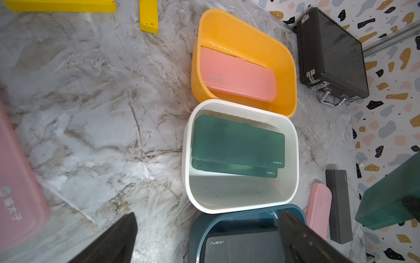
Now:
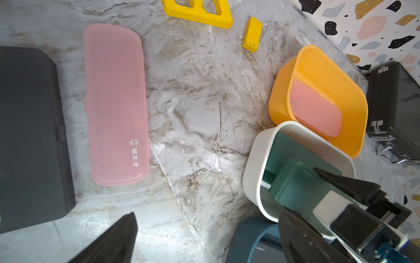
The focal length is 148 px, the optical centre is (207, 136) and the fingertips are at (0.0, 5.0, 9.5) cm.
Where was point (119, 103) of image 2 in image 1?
out of view
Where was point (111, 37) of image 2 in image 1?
out of view
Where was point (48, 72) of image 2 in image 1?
out of view
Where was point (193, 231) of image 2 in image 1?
[138, 256]
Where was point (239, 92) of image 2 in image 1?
[153, 84]
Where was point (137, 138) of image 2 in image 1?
[8, 184]
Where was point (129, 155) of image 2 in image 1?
[4, 210]
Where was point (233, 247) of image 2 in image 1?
[189, 253]
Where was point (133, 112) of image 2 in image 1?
out of view
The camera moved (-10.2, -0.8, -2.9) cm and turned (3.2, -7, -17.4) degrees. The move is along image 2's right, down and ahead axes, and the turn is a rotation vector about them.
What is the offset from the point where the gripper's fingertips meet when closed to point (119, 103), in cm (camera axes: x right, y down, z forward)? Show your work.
Match in image 1: out of view, so can't triangulate
Depth by eye ≈ 21.3 cm
Right of the camera ≈ -12.8 cm
Down from the camera ≈ -4.4 cm
Offset = (right, down, depth) − fingertips = (-12.8, -4.4, 21.3) − (0.0, 5.0, 9.5) = (-12.8, -9.4, 11.8) cm
If I closed now, would that point be between the fingertips? no
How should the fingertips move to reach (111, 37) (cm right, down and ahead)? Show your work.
Match in image 1: out of view, so can't triangulate
Depth by eye ≈ 21.4 cm
Right of the camera ≈ -13.9 cm
Down from the camera ≈ -13.4 cm
Offset = (right, down, depth) − fingertips = (-13.9, -13.4, 21.4) − (0.0, 5.0, 9.5) = (-13.9, -18.4, 11.9) cm
If I closed now, would that point be between the fingertips? no
